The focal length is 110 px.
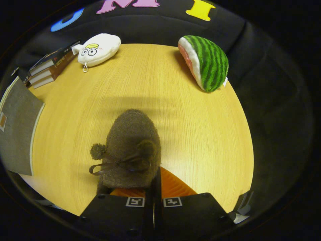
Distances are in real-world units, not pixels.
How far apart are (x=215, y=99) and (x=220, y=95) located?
4.1 centimetres

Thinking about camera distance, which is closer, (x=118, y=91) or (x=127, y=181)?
(x=127, y=181)

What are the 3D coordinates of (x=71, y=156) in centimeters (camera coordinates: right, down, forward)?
(-18.6, 8.5, 16.2)

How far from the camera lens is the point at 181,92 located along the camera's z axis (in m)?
0.279

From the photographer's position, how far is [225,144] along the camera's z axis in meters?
0.220

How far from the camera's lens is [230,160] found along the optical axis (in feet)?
0.662

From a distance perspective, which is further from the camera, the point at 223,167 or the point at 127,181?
the point at 223,167

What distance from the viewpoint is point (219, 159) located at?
20.0cm

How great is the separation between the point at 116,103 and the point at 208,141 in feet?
0.753

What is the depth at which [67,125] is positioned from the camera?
0.192m

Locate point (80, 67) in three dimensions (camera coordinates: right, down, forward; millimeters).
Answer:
(-314, -249, 299)

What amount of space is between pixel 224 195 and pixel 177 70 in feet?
1.402

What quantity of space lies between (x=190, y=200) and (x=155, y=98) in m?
0.237

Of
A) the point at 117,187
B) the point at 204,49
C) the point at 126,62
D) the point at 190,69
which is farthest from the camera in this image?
the point at 126,62

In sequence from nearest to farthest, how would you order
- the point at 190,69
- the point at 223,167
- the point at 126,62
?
the point at 223,167 → the point at 190,69 → the point at 126,62

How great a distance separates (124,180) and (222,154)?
211mm

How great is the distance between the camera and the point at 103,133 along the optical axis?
0.650 feet

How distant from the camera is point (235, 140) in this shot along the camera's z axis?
23.0cm

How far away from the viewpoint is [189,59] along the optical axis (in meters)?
0.260

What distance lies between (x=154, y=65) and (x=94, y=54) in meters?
0.212

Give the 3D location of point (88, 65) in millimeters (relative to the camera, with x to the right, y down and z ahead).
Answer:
(-245, -222, 270)

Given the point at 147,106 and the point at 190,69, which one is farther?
the point at 190,69

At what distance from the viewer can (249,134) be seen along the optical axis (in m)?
0.244
